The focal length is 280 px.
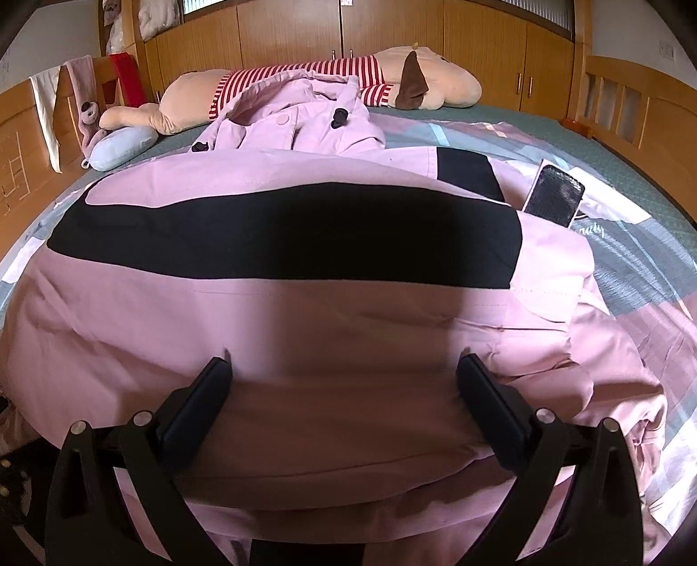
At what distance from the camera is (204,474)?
0.244 feet

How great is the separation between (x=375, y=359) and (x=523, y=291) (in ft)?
0.234

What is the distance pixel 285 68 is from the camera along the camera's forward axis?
656 mm

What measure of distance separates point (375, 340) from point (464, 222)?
0.196 ft

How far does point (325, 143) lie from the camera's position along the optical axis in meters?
0.250

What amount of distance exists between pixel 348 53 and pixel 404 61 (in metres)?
0.320

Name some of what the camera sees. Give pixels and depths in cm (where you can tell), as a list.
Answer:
- striped plush toy [348,68]: 63.3 cm
- black band [282,232]
- pink coat [331,312]: 10.5 cm

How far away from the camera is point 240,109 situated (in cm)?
31.9

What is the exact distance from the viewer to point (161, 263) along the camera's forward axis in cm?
11.4

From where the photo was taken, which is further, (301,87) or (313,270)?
(301,87)

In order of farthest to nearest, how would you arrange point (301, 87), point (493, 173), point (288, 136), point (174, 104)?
point (174, 104), point (301, 87), point (288, 136), point (493, 173)

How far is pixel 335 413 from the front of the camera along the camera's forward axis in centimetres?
9.8

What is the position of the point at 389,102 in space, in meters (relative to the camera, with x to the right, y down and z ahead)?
(0.115, -0.500, 0.637)

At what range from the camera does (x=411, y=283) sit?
104 mm

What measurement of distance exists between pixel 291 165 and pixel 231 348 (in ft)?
0.298

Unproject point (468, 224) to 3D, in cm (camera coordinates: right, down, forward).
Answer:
(4.9, -2.4, 10.3)

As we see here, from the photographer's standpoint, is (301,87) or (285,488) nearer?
(285,488)

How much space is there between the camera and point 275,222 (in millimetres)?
109
